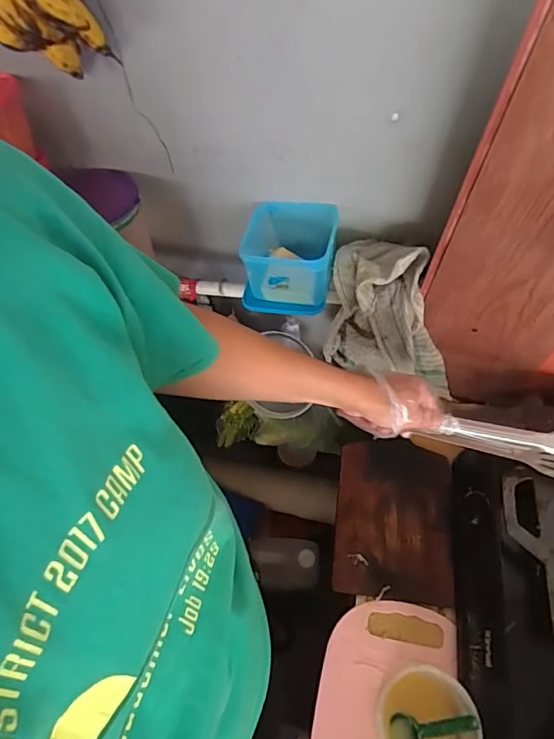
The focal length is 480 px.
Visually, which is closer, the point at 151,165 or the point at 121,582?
the point at 121,582

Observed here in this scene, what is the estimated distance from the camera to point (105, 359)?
0.880 ft

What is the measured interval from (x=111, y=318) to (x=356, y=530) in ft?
1.922

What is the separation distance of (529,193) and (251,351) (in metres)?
0.324

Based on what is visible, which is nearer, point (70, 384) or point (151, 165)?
point (70, 384)

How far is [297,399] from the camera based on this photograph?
546mm

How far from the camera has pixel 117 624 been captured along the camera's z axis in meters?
0.253

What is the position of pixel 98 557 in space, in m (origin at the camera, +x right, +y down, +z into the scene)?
(-0.090, 0.093, 0.241)

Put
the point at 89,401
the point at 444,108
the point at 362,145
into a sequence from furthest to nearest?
1. the point at 362,145
2. the point at 444,108
3. the point at 89,401

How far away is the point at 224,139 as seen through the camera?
27.36 inches

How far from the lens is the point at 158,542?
27.8 centimetres

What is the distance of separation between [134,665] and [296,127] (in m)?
0.636

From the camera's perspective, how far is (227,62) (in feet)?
1.951

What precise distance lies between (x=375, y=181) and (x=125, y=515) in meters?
0.594

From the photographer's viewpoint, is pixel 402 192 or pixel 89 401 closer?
pixel 89 401

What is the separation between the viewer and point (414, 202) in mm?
685

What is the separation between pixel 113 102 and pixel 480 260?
517 mm

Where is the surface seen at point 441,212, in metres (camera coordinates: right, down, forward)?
(0.231, -0.224, 0.680)

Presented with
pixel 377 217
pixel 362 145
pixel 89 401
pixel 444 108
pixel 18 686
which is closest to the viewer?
pixel 18 686

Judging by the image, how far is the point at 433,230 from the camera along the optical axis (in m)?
0.699

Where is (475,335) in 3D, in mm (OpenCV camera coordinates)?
(286, -51, 697)

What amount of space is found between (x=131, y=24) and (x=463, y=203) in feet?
1.510

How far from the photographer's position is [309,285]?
0.673 metres
